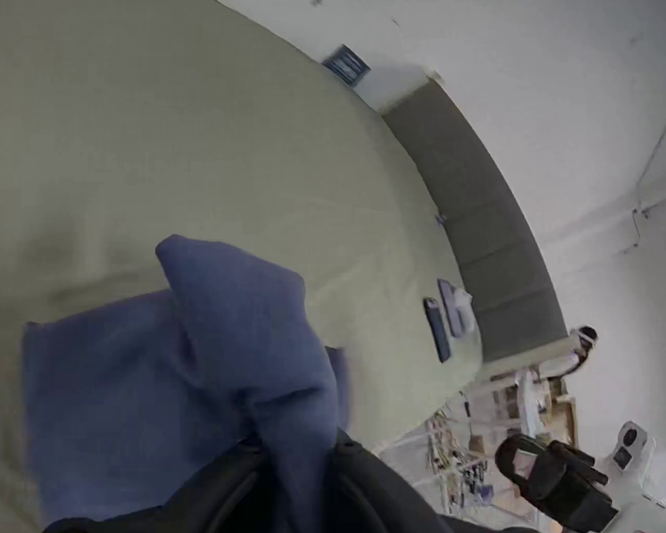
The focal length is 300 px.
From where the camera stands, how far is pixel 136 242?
207 millimetres

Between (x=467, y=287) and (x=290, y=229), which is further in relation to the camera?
(x=467, y=287)

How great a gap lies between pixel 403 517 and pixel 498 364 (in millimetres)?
941

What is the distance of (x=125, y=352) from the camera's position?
0.458 feet

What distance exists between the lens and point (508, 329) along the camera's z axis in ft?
2.59

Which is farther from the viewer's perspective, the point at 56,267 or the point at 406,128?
the point at 406,128

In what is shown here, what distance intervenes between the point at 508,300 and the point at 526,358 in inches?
7.54

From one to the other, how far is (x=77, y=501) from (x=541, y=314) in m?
1.01

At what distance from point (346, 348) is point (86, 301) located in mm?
298

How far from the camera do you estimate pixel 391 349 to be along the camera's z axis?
18.11 inches

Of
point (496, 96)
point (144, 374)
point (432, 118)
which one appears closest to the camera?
point (144, 374)

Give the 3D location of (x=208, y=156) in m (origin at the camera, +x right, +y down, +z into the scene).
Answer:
(-0.143, -0.134, 0.315)

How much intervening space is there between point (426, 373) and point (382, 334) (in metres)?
0.16

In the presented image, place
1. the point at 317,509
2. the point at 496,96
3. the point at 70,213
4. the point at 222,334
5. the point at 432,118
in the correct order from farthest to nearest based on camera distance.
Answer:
the point at 496,96
the point at 432,118
the point at 70,213
the point at 222,334
the point at 317,509

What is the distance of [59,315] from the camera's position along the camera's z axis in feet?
0.45

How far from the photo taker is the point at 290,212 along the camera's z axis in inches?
15.37

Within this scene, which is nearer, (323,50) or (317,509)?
(317,509)

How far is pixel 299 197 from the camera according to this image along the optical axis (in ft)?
1.39

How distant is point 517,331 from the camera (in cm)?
77.2

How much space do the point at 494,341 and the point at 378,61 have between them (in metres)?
1.15

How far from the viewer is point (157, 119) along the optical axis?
0.28 meters

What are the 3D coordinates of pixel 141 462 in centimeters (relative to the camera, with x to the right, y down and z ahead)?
(-10.8, 10.9, 11.7)

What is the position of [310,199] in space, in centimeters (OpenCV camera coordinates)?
(-3.3, -10.3, 44.5)
